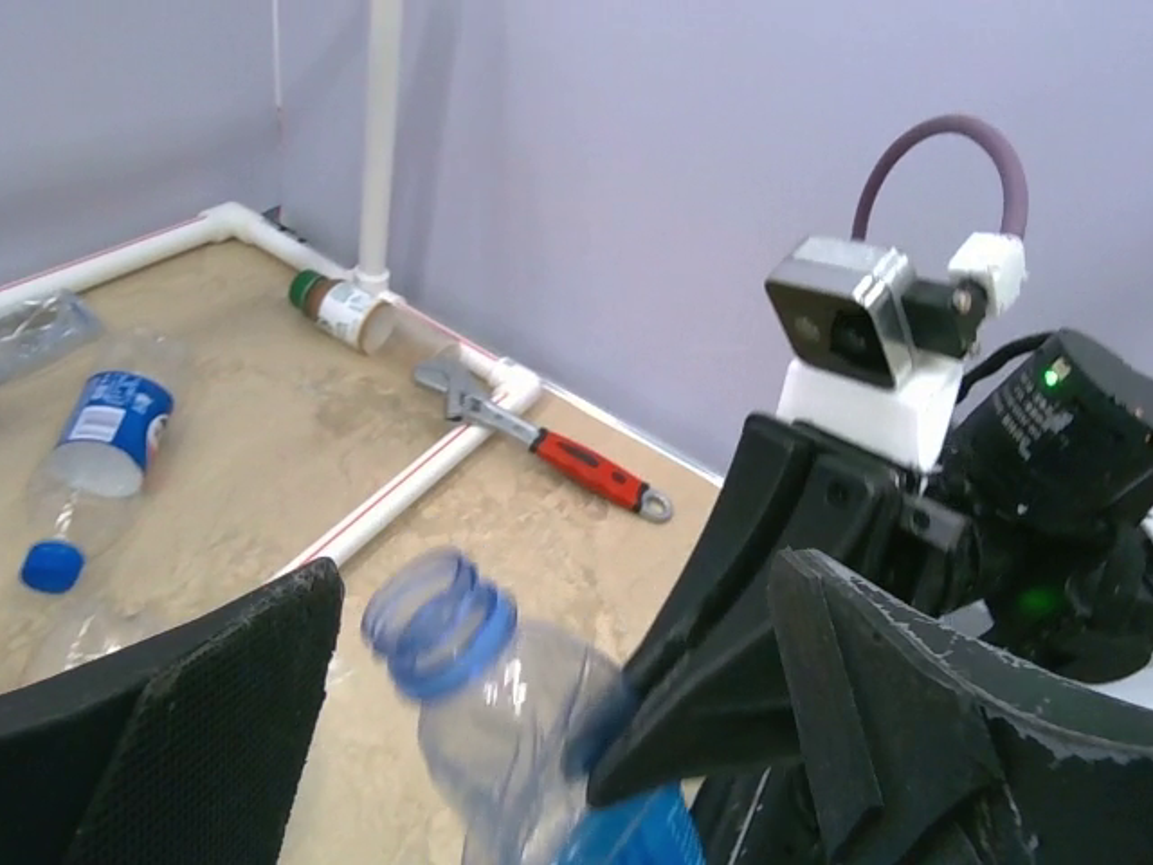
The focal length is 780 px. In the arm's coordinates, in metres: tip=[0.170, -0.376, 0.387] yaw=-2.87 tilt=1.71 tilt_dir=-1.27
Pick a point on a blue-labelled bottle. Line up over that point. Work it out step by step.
Blue-labelled bottle: pixel (516, 689)
Spot straight below the gripper: (506, 759)
Error right in the picture ≈ -0.001 m
Error up in the picture ≈ 0.009 m
Picture right, in the arm's axes = (cos(yaw), sin(yaw)) = (cos(-2.87), sin(-2.87)) = (-0.963, -0.268)
Picture up, in the arm's axes = (-sin(yaw), cos(yaw)) = (0.268, -0.963)
Move = error right × picture right + error up × picture up = -0.001 × (-0.963, -0.268) + 0.009 × (0.268, -0.963) = (0.003, -0.008) m
New position = tip + move = (0.170, -0.376) + (0.003, -0.008) = (0.173, -0.384) m
Distance to move = √(0.003² + (-0.008)²) = 0.009 m
Lined up before moving (within 0.02 m)? 0.009 < 0.02, so yes
